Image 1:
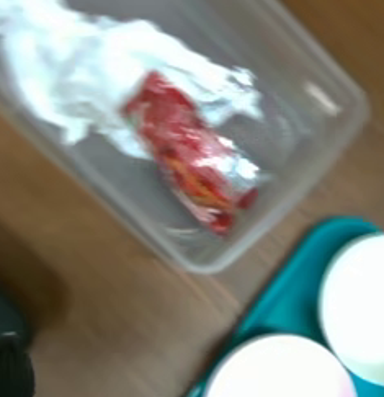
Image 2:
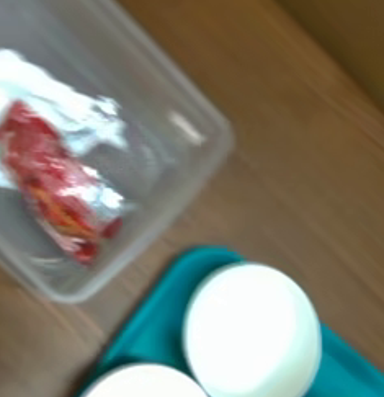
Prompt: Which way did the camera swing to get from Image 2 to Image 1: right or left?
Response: left

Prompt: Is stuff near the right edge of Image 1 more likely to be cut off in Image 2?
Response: no

